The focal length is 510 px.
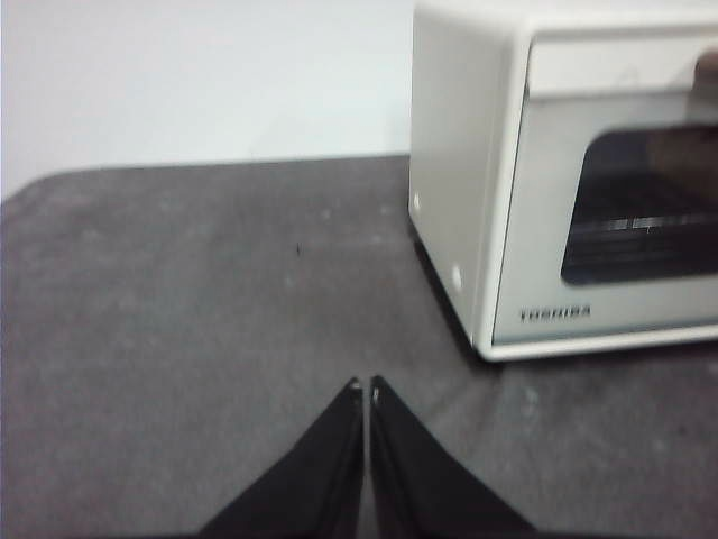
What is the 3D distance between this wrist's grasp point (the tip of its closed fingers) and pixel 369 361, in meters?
0.206

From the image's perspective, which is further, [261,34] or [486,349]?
[261,34]

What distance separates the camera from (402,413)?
96mm

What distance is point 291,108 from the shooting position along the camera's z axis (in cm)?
67.3

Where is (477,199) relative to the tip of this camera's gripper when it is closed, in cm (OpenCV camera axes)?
(5.8, -6.4, 13.4)

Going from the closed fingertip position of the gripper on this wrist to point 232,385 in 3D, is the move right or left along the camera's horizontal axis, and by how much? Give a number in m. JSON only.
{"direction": "left", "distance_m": 0.084}

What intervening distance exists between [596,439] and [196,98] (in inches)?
23.59

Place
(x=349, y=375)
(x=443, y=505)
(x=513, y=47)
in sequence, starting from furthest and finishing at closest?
(x=349, y=375) > (x=513, y=47) > (x=443, y=505)

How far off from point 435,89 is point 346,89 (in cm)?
35.7

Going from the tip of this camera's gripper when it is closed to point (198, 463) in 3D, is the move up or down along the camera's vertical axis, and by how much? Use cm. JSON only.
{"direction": "down", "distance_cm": 7.4}

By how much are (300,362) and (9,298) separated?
25.6 centimetres

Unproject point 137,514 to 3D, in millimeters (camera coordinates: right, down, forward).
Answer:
(-109, 116, 243)

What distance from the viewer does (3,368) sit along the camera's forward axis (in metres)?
0.335

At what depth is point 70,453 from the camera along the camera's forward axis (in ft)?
0.905

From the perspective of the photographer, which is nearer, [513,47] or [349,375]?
[513,47]

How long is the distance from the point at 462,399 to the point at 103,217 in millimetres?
437

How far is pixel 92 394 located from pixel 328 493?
0.294 m

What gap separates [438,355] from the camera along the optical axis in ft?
1.113

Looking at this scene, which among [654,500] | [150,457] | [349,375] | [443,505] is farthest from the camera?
[349,375]

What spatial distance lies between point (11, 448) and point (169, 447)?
8.8 cm

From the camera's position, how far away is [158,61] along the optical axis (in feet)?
2.071

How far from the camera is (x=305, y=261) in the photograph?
454 millimetres

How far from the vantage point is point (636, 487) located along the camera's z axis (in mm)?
251

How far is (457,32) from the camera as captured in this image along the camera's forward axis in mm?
281

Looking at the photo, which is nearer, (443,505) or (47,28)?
(443,505)

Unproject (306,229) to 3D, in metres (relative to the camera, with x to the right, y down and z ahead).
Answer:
(-0.061, -0.041, 0.512)

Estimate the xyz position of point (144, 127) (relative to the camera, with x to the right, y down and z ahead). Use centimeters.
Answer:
(-29.2, -18.7, 67.1)
